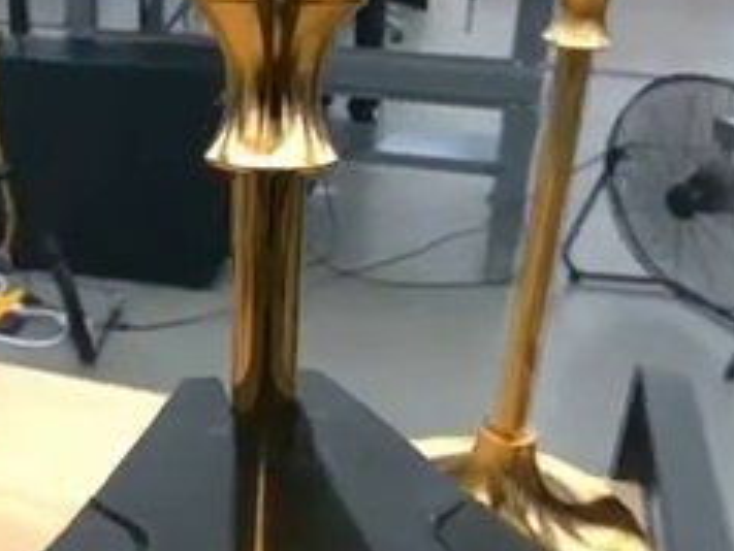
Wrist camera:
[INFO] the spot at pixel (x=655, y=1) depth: 5.63m
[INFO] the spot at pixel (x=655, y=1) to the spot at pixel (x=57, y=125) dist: 4.16m
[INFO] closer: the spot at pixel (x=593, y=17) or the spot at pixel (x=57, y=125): The spot at pixel (x=593, y=17)
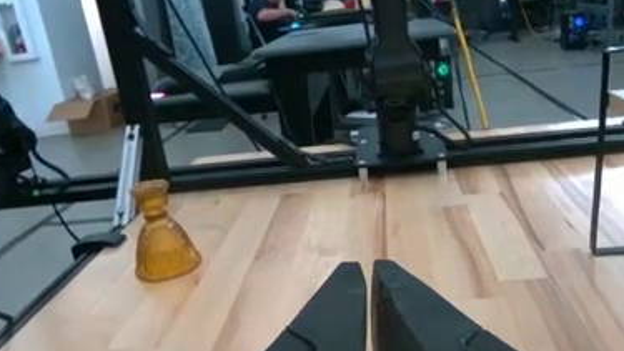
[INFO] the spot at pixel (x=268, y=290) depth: 0.50m
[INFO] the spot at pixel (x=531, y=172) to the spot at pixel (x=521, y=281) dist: 0.28m
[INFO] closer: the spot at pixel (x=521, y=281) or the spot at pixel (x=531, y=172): The spot at pixel (x=521, y=281)
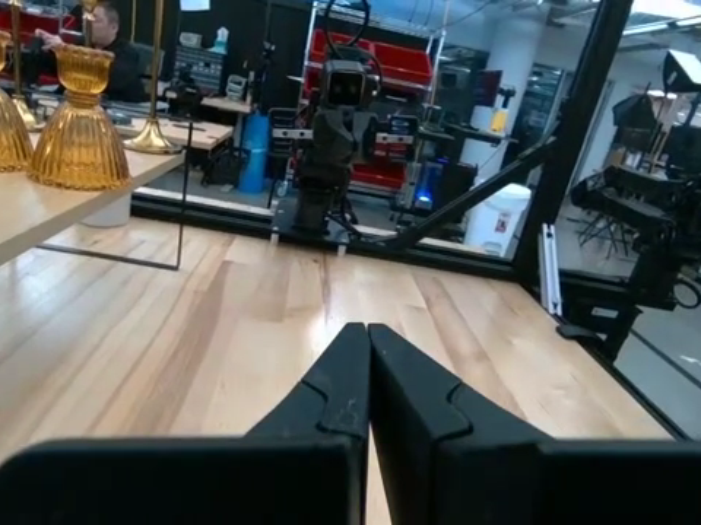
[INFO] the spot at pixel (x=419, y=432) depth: 0.06m
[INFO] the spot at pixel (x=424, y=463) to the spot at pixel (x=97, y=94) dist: 0.35m
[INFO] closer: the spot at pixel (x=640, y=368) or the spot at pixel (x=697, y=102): The spot at pixel (x=640, y=368)
